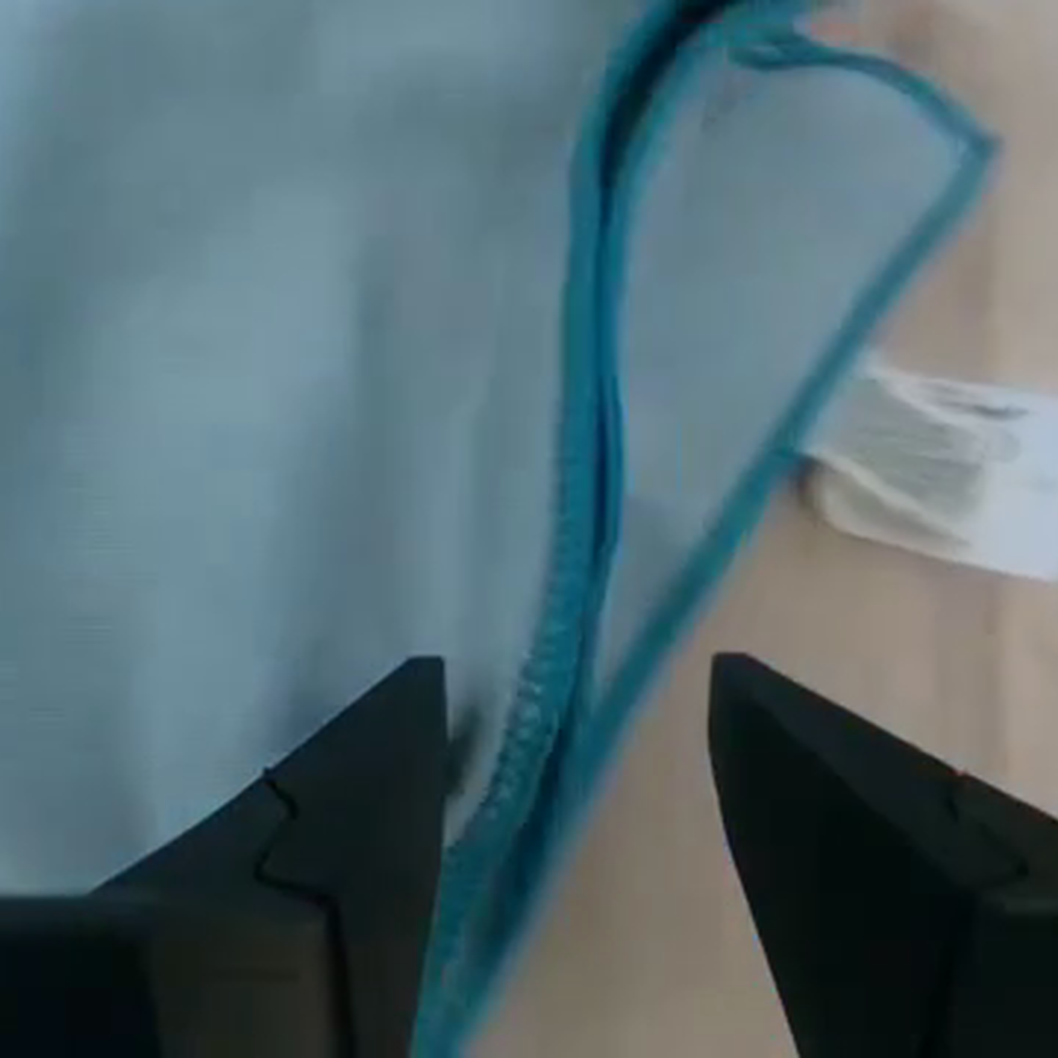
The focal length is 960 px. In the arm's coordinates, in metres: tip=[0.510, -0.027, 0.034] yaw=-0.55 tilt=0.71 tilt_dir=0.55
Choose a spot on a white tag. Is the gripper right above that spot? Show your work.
White tag: at (1012, 533)
Where the gripper would land: (486, 724)
Error right in the picture ≈ 0.109 m
Error up in the picture ≈ 0.040 m
Picture right, in the arm's axes = (cos(yaw), sin(yaw)) = (cos(-0.55), sin(-0.55)) = (0.853, -0.523)
Picture up, in the arm's axes = (-sin(yaw), cos(yaw)) = (0.523, 0.853)
Move = error right · picture right + error up · picture up = 0.109 · (0.853, -0.523) + 0.040 · (0.523, 0.853) = (0.114, -0.023) m
Target = tip + move = (0.510, -0.027) + (0.114, -0.023) = (0.624, -0.050) m
Length of the move = √(0.114² + (-0.023)²) = 0.116 m
Lined up (within 0.02 m)? 0.116 ≥ 0.02, so no
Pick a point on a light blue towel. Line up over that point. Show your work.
Light blue towel: at (183, 354)
Where the gripper would land: (486, 724)
Error right in the picture ≈ -0.046 m
Error up in the picture ≈ 0.049 m
Picture right, in the arm's axes = (cos(yaw), sin(yaw)) = (cos(-0.55), sin(-0.55)) = (0.853, -0.523)
Picture up, in the arm's axes = (-sin(yaw), cos(yaw)) = (0.523, 0.853)
Move = error right · picture right + error up · picture up = -0.046 · (0.853, -0.523) + 0.049 · (0.523, 0.853) = (-0.014, 0.066) m
Target = tip + move = (0.510, -0.027) + (-0.014, 0.066) = (0.496, 0.039) m
Length of the move = √((-0.014)² + 0.066²) = 0.067 m
Lined up before the move (within 0.02 m)? 0.067 ≥ 0.02, so no
